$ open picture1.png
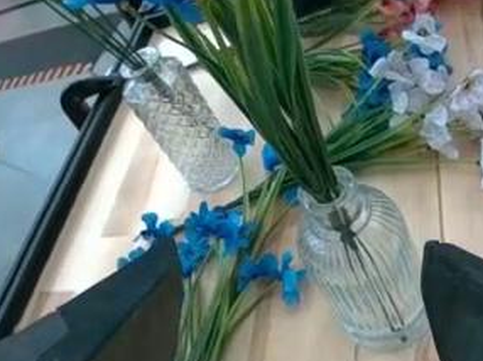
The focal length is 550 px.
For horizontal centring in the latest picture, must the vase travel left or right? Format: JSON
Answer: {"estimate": "left"}
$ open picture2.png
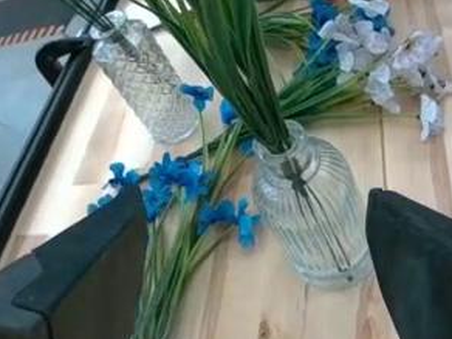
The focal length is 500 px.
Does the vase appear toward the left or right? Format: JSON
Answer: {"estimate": "right"}
